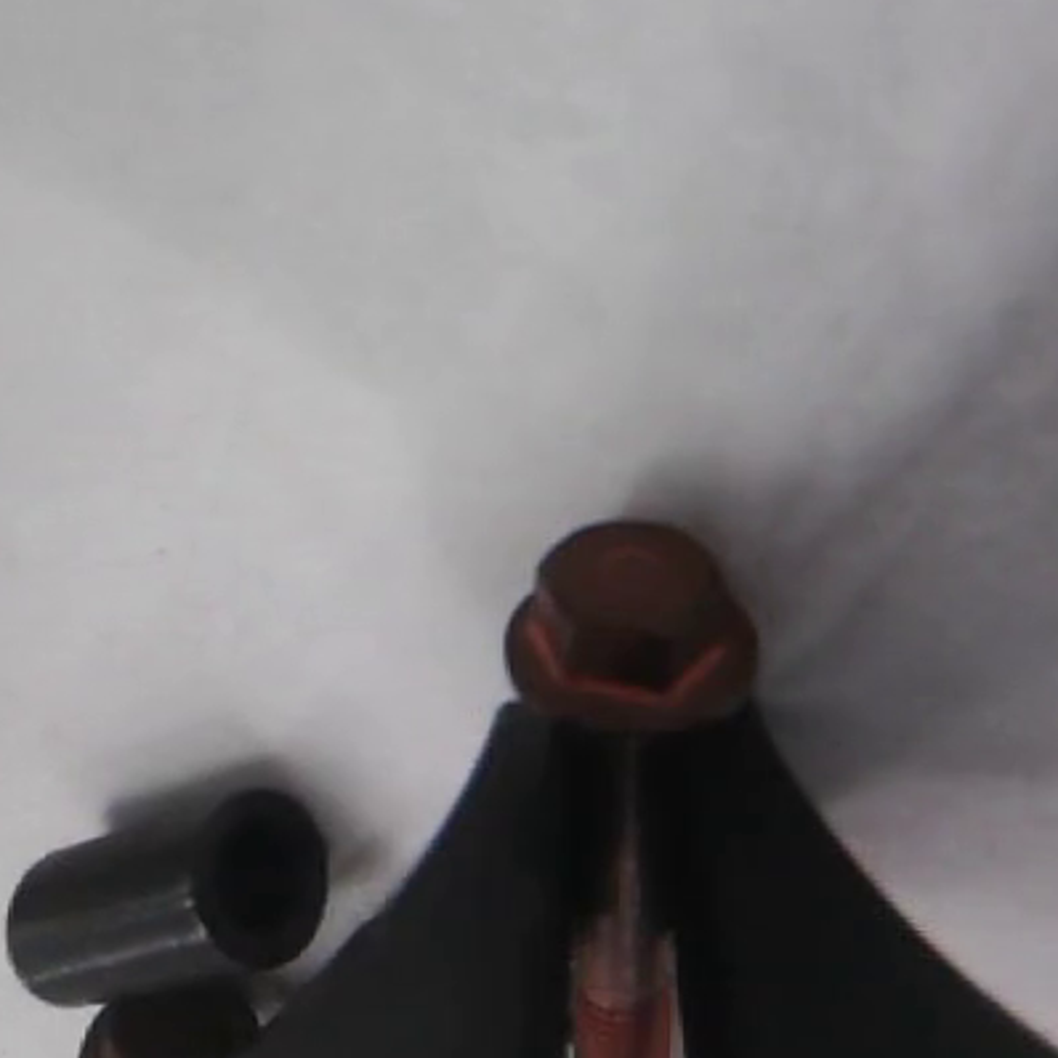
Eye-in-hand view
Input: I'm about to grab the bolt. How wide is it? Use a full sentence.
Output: The span of the bolt from edge to edge is 19 millimetres.
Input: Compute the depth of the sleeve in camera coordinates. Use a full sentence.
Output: Relative to the camera, the sleeve sits at a depth of 126 millimetres.
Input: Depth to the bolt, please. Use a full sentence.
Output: From the lens, the bolt is about 97 millimetres away.
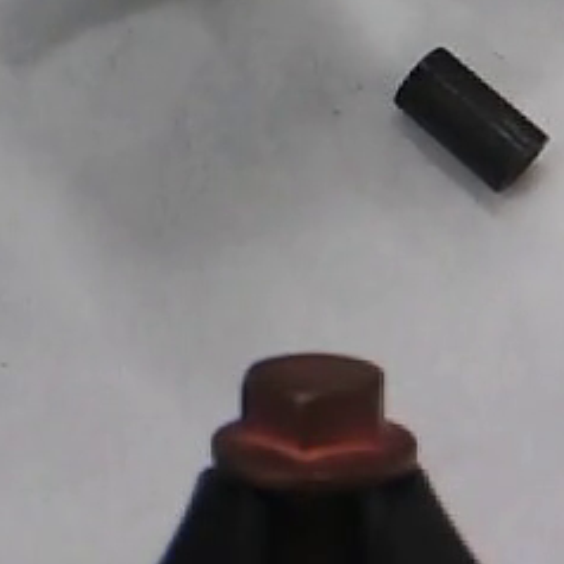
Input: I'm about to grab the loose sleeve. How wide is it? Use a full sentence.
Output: The span of the loose sleeve from edge to edge is 17 millimetres.
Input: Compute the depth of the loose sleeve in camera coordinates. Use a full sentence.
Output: Relative to the camera, the loose sleeve sits at a depth of 264 millimetres.
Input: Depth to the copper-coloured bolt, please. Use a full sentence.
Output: From the lens, the copper-coloured bolt is about 103 millimetres away.
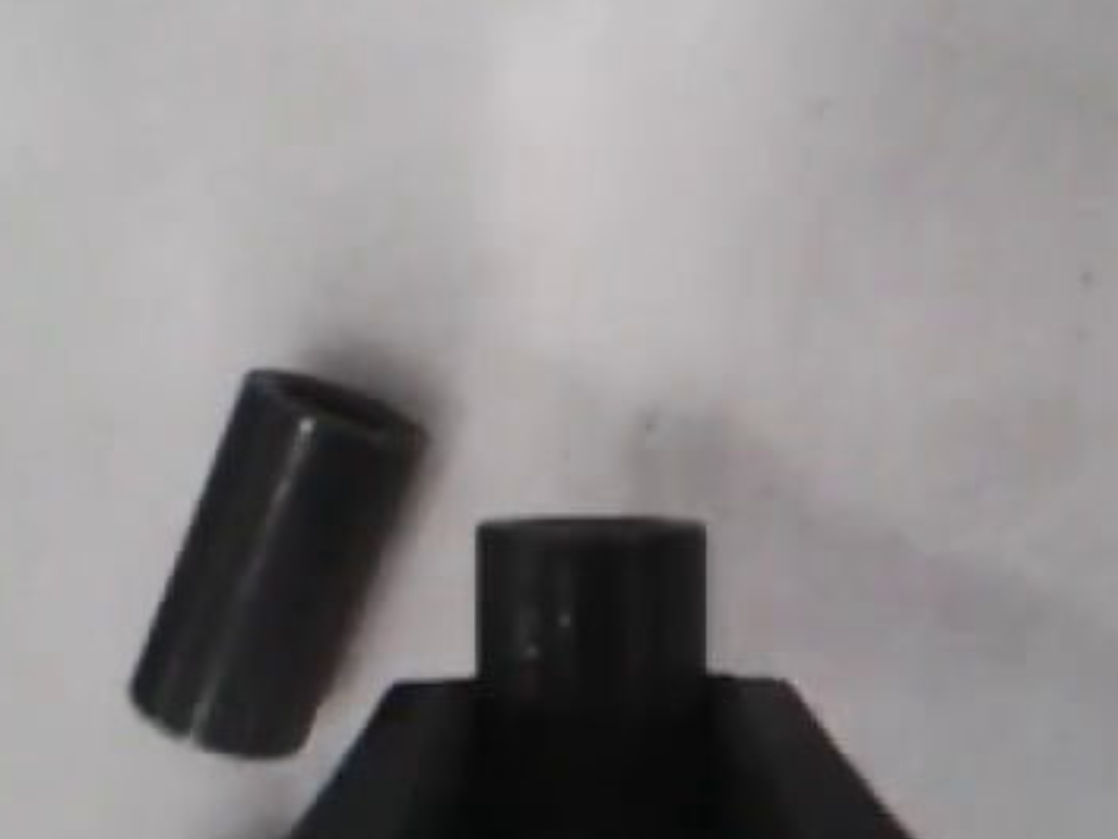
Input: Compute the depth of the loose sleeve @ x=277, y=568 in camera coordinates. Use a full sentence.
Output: Relative to the camera, the loose sleeve @ x=277, y=568 sits at a depth of 133 millimetres.
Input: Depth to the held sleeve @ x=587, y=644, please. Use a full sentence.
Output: From the lens, the held sleeve @ x=587, y=644 is about 108 millimetres away.
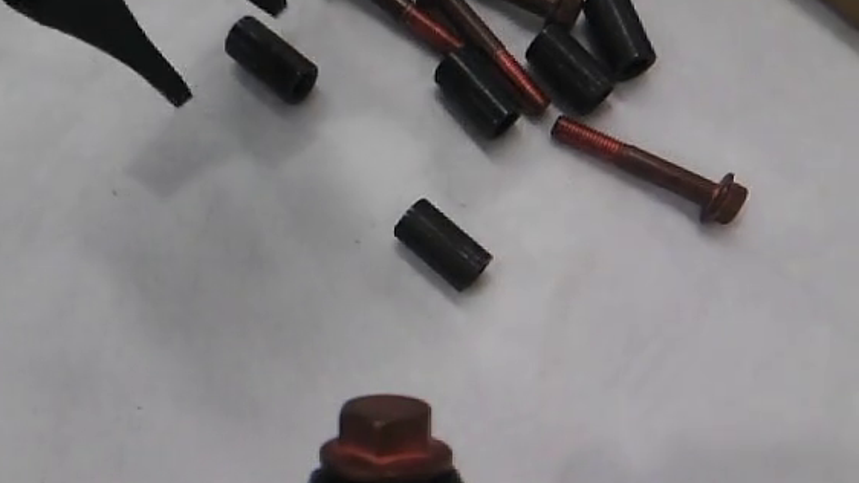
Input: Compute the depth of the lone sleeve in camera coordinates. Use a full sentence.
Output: Relative to the camera, the lone sleeve sits at a depth of 285 millimetres.
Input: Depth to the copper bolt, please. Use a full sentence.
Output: From the lens, the copper bolt is about 104 millimetres away.
